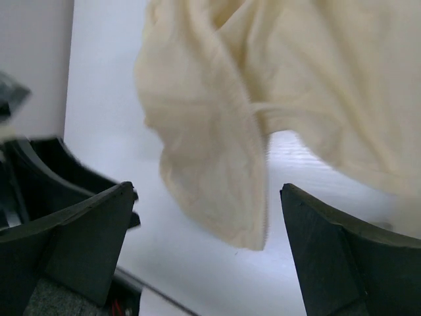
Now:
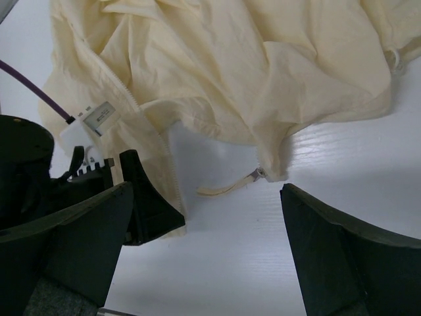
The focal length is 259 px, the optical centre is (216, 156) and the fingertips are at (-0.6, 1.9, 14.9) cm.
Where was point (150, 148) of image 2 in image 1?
[248, 149]
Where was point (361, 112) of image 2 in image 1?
out of view
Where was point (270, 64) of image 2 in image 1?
out of view
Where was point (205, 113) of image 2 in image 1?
[333, 137]
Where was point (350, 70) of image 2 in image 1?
out of view
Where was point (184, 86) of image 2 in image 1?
[312, 96]
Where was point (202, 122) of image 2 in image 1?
[327, 147]
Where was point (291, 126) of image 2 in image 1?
out of view
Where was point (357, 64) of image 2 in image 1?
out of view
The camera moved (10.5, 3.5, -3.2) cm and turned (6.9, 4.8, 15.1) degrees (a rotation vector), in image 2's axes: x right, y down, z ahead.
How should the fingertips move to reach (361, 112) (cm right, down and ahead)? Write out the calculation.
Same point in image 1: out of view, so can't triangulate
Depth ≈ 21.0 cm
Right of the camera = (x − centre x) × depth ÷ focal length = (361 − 216) × 21.0 ÷ 259 = 11.8 cm
Down from the camera = (y − centre y) × depth ÷ focal length = (112 − 156) × 21.0 ÷ 259 = -3.6 cm
Offset = (right, down, depth) − fingertips = (11.8, -3.6, 21.0) − (-0.6, 1.9, 14.9) = (12.4, -5.5, 6.1) cm
Between the fingers? no
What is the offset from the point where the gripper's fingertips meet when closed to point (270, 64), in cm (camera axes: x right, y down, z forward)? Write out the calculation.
Same point in image 1: out of view, so can't triangulate
Depth ≈ 23.2 cm
Right of the camera = (x − centre x) × depth ÷ focal length = (270 − 216) × 23.2 ÷ 259 = 4.8 cm
Down from the camera = (y − centre y) × depth ÷ focal length = (64 − 156) × 23.2 ÷ 259 = -8.2 cm
Offset = (right, down, depth) − fingertips = (4.8, -8.2, 23.2) − (-0.6, 1.9, 14.9) = (5.4, -10.1, 8.3) cm
Between the fingers? no
